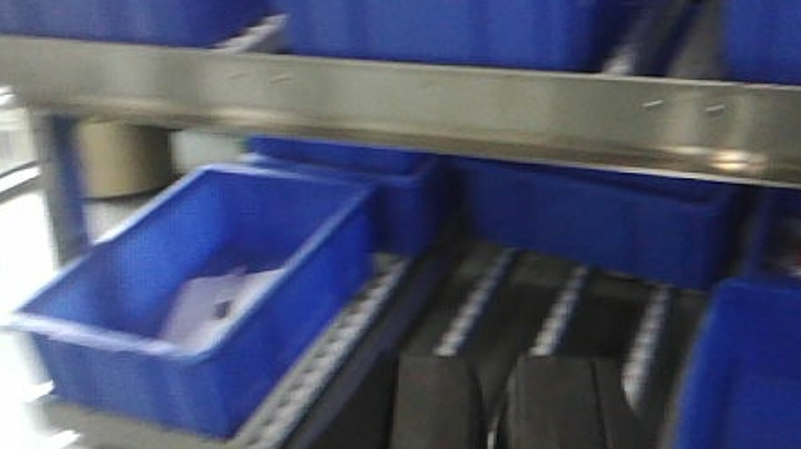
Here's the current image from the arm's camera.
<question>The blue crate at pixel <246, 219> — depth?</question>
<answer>64.2 inches</answer>
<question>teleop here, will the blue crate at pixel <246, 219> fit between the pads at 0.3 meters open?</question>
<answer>No</answer>
